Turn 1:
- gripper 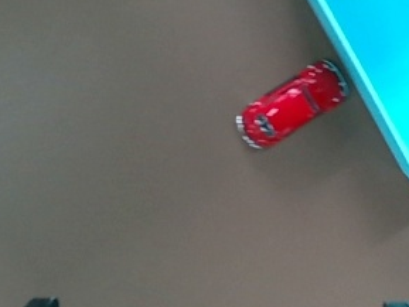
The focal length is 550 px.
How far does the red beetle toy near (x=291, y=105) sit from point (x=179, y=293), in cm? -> The Euclidean distance from point (x=179, y=293) to the red beetle toy near (x=291, y=105) measures 23.4 cm.
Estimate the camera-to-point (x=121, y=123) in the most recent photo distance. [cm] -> Point (x=121, y=123) in the most recent photo appears at a camera distance of 56.1 cm.
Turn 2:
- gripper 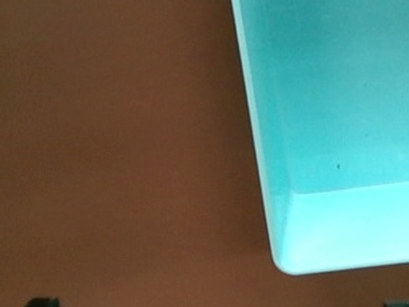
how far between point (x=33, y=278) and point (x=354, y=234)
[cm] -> The estimated distance from point (x=354, y=234) to point (x=33, y=278) is 29.7 cm.
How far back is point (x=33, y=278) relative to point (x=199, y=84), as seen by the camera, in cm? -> The extra depth of point (x=33, y=278) over point (x=199, y=84) is 8.8 cm.
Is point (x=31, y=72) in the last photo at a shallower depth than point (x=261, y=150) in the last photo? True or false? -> false
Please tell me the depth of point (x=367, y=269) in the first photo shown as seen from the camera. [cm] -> The camera is separated from point (x=367, y=269) in the first photo shown by 58.5 cm.
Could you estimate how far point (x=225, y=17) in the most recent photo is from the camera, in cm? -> The depth of point (x=225, y=17) in the most recent photo is 40.9 cm.
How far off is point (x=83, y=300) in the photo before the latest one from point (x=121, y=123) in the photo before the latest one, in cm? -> Straight-line distance, point (x=121, y=123) in the photo before the latest one to point (x=83, y=300) in the photo before the latest one: 19.3 cm.
